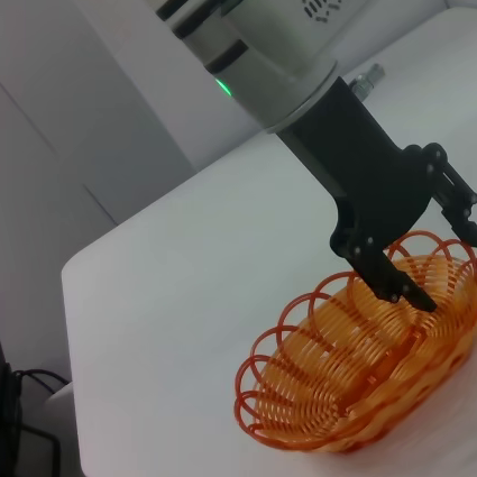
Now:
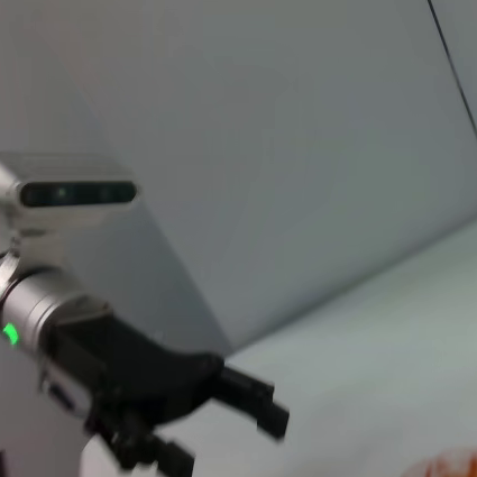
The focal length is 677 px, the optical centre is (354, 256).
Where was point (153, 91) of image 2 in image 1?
out of view
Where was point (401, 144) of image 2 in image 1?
out of view
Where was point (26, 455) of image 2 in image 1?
[9, 294]
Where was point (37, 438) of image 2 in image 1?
[18, 277]
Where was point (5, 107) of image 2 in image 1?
out of view
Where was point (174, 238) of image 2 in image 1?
[121, 57]
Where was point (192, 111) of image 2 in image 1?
out of view
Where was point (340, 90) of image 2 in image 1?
out of view
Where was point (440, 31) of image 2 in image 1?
out of view
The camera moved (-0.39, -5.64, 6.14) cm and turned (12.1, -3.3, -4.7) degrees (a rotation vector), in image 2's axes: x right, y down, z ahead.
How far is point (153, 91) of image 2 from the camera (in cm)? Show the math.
In image 1: out of view, so can't triangulate
Depth ~ 73.0 cm
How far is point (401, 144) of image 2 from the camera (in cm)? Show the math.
In image 1: out of view, so can't triangulate
Depth ~ 82.6 cm
